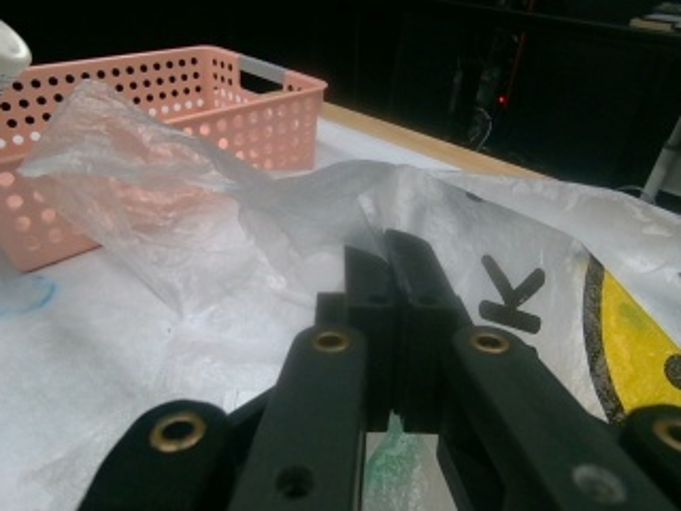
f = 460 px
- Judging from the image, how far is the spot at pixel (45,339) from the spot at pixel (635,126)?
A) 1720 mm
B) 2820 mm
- A
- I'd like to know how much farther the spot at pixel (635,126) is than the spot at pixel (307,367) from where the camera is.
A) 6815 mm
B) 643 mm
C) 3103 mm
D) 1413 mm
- D
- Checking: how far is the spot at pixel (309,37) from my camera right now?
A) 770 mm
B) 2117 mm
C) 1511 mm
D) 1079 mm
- C
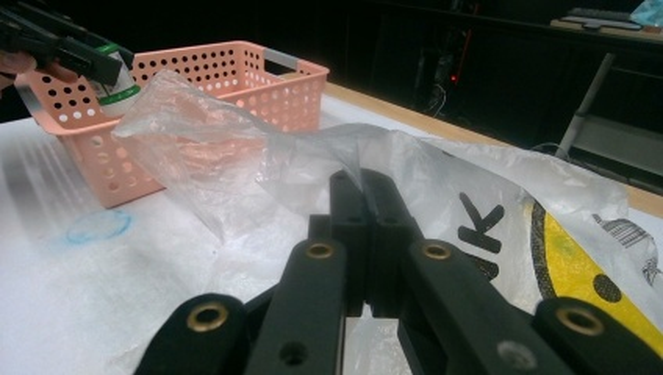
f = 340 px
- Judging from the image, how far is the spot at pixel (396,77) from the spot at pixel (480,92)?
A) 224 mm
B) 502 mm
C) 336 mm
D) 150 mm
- B
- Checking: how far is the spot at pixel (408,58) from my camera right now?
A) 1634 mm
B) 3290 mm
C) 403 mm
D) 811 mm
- A
